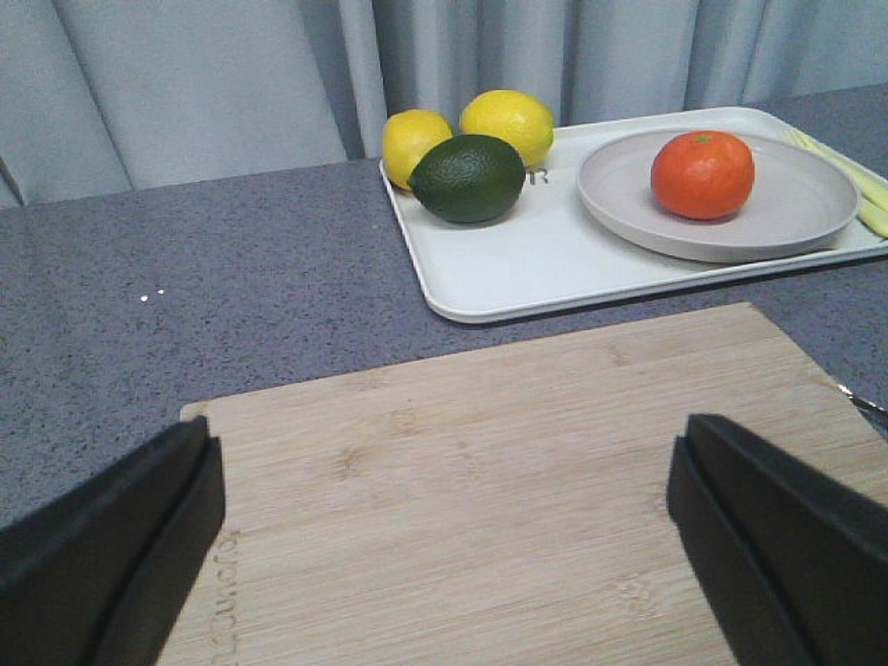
In 3D, how far are the fingertips from the cutting board at (x=486, y=459) in centimeters?
20.0
